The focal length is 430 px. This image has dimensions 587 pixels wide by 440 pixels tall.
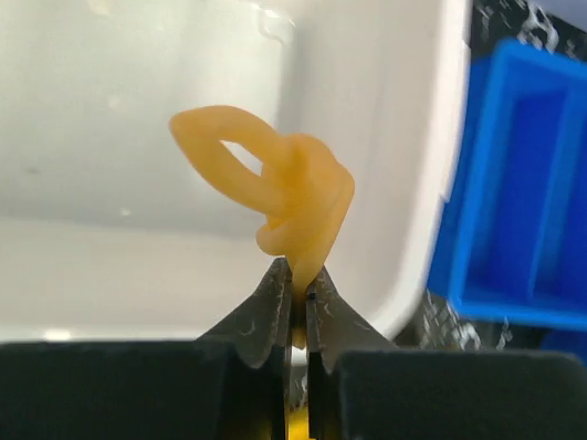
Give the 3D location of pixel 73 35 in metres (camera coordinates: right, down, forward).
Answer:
(-0.157, -0.131, 0.306)

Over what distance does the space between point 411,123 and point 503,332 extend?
0.32 m

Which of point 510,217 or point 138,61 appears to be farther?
point 510,217

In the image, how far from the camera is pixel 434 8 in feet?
0.60

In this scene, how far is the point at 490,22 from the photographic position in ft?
1.25

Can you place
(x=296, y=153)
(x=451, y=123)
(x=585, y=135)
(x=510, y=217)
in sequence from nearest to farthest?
(x=296, y=153)
(x=451, y=123)
(x=510, y=217)
(x=585, y=135)

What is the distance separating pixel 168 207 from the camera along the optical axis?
33.2cm

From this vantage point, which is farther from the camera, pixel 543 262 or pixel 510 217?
pixel 543 262

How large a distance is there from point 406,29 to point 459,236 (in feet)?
0.52

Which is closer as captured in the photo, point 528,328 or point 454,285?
point 454,285

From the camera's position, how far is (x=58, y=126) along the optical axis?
310 mm

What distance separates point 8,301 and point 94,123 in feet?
0.57

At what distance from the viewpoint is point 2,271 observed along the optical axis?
222mm

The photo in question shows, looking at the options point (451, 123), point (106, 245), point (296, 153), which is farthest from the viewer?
point (106, 245)

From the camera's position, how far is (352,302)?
0.655 ft

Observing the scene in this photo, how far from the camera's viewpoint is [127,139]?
1.054ft

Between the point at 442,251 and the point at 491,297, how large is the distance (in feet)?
0.21

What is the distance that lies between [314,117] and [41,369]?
0.935 feet

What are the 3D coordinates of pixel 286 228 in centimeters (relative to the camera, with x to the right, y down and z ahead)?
(-0.2, 0.2, 11.6)

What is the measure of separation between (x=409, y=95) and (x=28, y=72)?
0.27m

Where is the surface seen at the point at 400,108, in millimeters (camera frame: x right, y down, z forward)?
(50, -52, 200)

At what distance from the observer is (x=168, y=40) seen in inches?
12.62

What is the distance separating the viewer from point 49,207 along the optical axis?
12.34 inches
